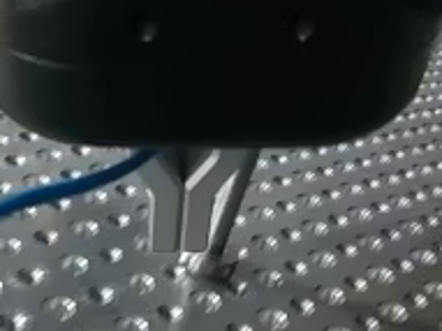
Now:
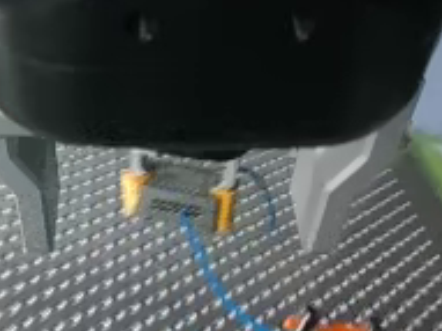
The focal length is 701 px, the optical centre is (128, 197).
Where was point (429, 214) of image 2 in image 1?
out of view
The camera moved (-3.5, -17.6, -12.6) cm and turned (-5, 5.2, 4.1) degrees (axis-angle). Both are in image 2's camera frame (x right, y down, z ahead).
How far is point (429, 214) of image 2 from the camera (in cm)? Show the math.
Same point in image 1: out of view, so can't triangulate
Depth by eye ≈ 67.6 cm
